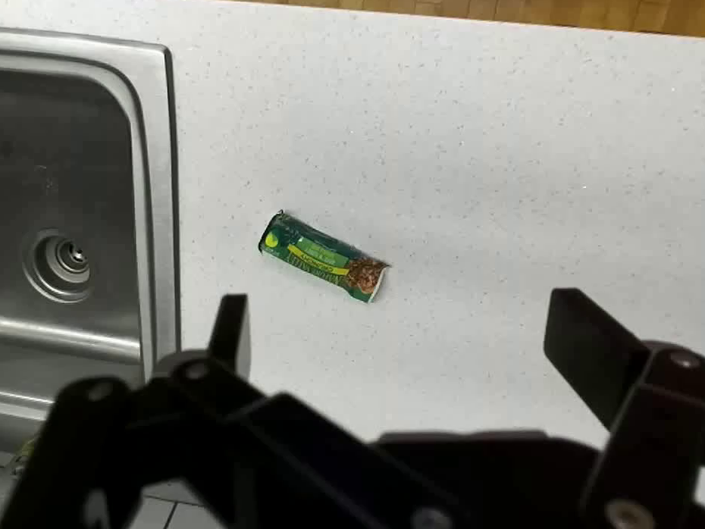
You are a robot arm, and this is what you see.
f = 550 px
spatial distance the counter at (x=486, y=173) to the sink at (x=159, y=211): 0.329m
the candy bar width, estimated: 0.043m
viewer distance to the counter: 0.517m
